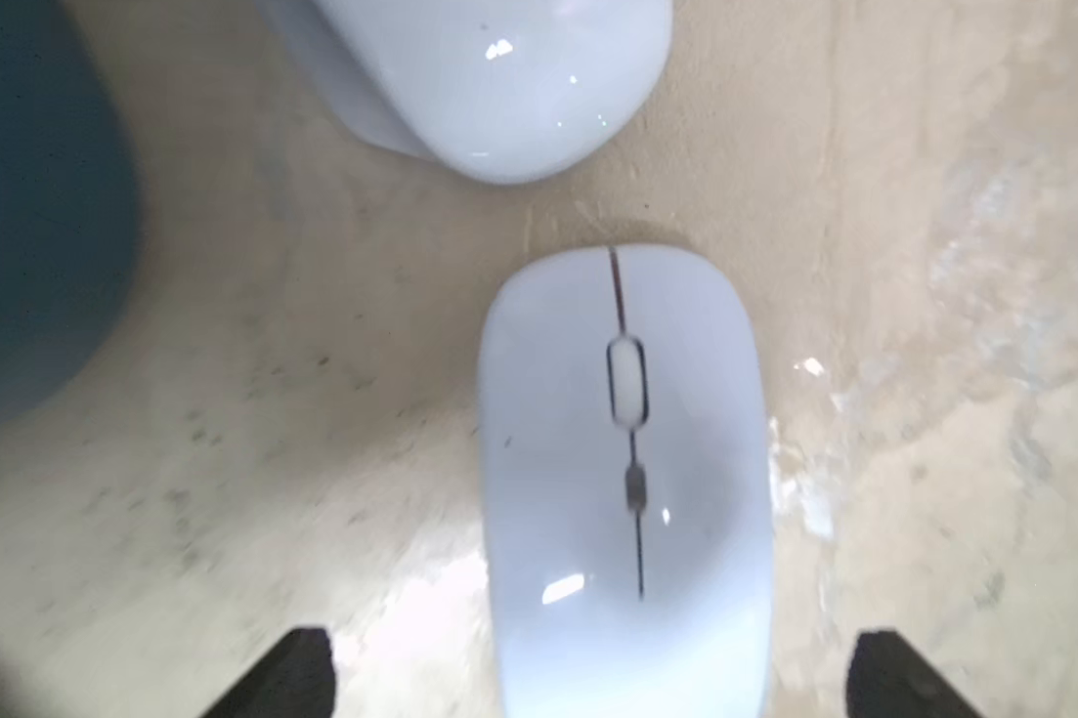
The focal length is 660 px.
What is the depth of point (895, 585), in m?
0.153
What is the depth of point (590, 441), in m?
0.124
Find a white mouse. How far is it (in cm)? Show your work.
Position in the image: (620, 361)
Edges: (485, 526), (769, 510)
Apparent span = sqrt((769 - 485)**2 + (526 - 510)**2) = 284 px
Physical span ~ 5.7 cm
Distance = focal length * physical span / apparent span = 660 * 5.7 / 284 = 13.2 cm
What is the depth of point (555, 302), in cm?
12.5
